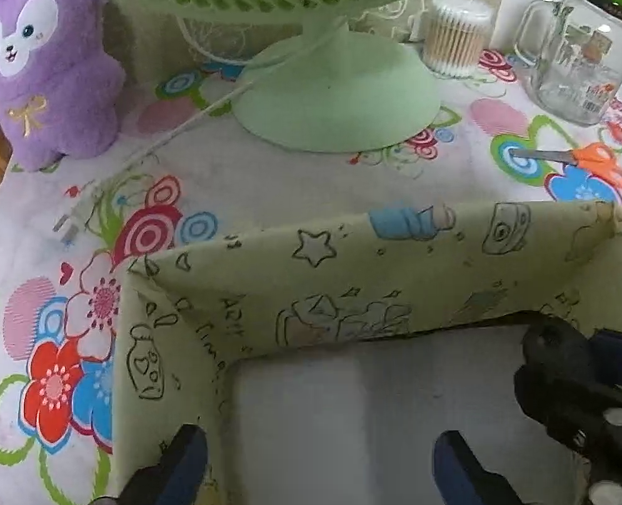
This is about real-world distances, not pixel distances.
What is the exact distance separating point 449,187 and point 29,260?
32.1 cm

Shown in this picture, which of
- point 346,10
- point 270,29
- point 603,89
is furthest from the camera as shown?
point 270,29

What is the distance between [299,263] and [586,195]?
0.260 metres

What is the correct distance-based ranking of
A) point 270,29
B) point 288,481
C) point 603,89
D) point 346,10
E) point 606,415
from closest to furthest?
point 606,415 < point 288,481 < point 346,10 < point 603,89 < point 270,29

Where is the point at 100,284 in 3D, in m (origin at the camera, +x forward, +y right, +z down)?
(0.226, -0.139, 0.015)

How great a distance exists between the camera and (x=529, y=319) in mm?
184

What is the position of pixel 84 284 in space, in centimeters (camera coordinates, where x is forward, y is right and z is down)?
(23.2, -15.6, 1.5)

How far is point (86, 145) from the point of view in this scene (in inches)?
11.42

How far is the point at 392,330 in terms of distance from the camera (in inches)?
6.57

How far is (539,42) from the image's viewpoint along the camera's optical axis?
280 mm

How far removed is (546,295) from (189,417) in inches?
6.51

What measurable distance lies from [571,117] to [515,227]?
276 mm

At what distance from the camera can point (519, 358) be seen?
0.177 metres

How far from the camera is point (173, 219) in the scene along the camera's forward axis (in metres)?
0.251

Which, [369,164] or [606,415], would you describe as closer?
[606,415]

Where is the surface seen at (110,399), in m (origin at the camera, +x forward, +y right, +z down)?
(0.188, -0.117, 0.080)

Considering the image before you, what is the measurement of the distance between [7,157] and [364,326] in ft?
1.429

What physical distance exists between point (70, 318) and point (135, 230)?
0.245 ft

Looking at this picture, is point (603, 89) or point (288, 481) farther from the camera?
point (603, 89)

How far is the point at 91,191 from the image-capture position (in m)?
0.258

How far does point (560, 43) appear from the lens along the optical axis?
0.802ft

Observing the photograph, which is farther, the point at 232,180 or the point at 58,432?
the point at 232,180

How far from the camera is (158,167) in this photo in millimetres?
281
